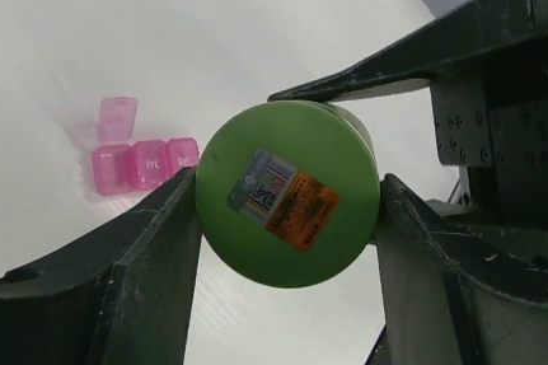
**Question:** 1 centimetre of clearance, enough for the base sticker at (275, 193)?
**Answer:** No.

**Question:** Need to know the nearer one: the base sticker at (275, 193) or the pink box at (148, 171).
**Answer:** The base sticker.

